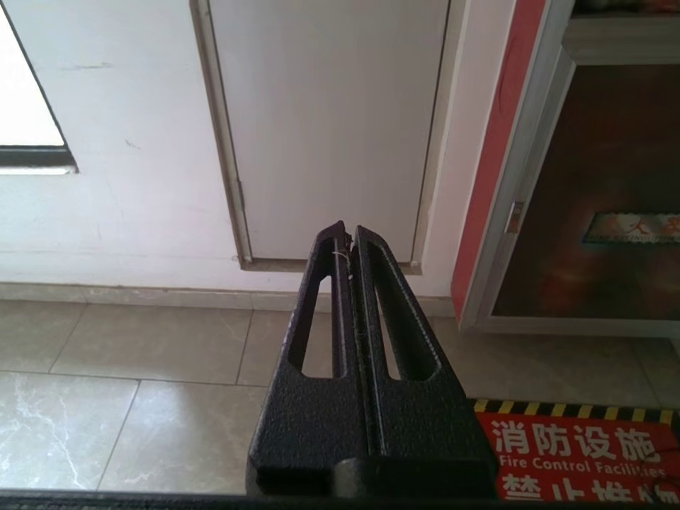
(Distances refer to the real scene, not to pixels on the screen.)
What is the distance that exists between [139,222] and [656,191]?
1.303 metres

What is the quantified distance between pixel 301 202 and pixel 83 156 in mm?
605

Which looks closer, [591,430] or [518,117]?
[518,117]

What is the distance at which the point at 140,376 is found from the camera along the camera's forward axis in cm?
136.9

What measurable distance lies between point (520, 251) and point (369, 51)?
1.891 feet

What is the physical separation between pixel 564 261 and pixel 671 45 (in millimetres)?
493

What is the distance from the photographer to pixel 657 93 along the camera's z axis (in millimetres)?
842

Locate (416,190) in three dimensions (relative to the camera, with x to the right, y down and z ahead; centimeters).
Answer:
(20.6, -17.6, 126.2)

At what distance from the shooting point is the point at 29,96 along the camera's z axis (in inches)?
45.77

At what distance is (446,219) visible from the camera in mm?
1275

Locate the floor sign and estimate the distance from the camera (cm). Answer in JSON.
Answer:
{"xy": [583, 453], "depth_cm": 120.7}

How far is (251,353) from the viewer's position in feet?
4.685

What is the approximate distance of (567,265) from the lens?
3.718 ft

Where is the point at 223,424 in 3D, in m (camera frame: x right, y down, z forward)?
(-0.327, 0.476, 1.259)

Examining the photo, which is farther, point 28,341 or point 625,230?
point 28,341

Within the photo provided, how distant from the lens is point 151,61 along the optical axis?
1.013 m

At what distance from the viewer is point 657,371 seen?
1.375 m

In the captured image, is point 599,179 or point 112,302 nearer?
point 599,179
